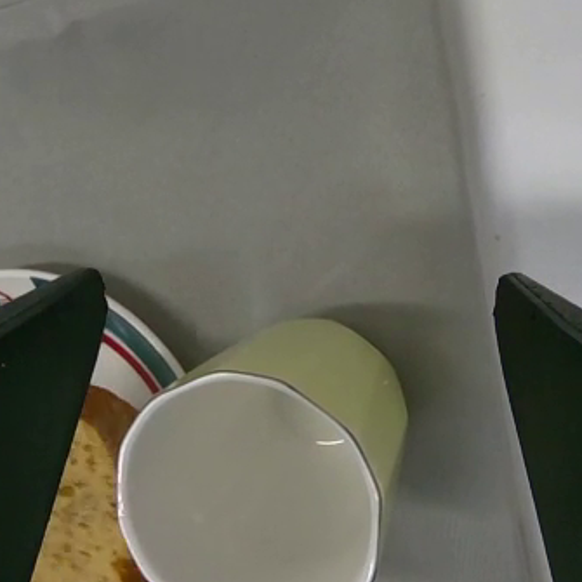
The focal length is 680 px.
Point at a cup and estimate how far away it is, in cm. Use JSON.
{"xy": [259, 466], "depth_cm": 22.3}
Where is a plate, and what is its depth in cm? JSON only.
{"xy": [136, 365], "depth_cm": 31.2}
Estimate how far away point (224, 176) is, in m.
0.310
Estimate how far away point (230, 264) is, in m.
0.312
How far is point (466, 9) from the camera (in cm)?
28.9
